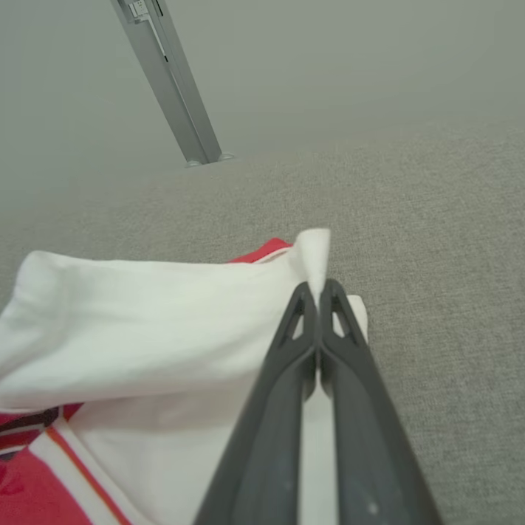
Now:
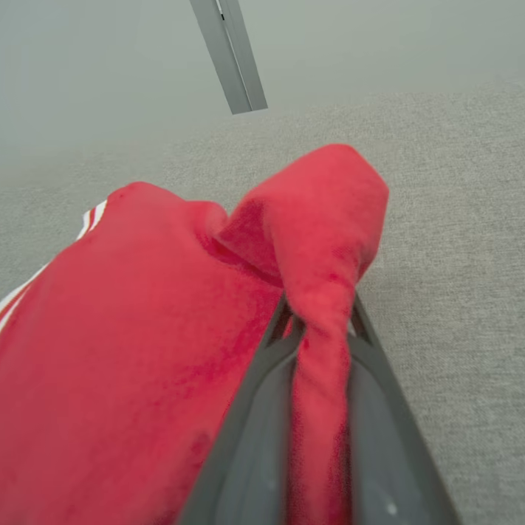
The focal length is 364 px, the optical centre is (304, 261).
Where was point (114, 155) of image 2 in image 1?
[50, 222]
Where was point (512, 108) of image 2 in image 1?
[444, 167]
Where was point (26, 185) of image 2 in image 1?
out of view
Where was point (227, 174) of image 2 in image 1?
[161, 246]
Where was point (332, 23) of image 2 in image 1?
[279, 71]
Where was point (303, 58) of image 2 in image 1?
[253, 105]
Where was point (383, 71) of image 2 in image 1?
[333, 115]
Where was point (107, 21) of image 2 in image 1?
[51, 75]
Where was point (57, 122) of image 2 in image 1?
[4, 174]
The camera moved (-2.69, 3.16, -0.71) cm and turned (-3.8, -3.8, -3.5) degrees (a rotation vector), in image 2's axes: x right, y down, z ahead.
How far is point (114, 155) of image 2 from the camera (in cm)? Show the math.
Match in image 1: (50, 222)
Lens distortion: small
Corrected for the turn = (50, 222) rotated by (3.8, 3.8, 3.5) degrees = (85, 185)
Parallax in y = 185 − 155 = 30 px
Pixels from centre = 185 − 261 = -76 px
Depth = (focal length × move down − pixels from centre × move ahead) / parallax = (364 × 3.16 − (-76) × (-0.71)) / 30 = (1150.24 − 53.96) / 30 = 1096.28 / 30 = 36.5 cm
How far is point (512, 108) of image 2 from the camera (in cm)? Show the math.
Match in image 1: (444, 167)
Lens distortion: small
Corrected for the turn = (444, 167) rotated by (3.8, 3.8, 3.5) degrees = (482, 148)
Parallax in y = 148 − 108 = 40 px
Pixels from centre = 148 − 261 = -113 px
Depth = (focal length × move down − pixels from centre × move ahead) / parallax = (364 × 3.16 − (-113) × (-0.71)) / 40 = (1150.24 − 80.23) / 40 = 1070.01 / 40 = 26.8 cm
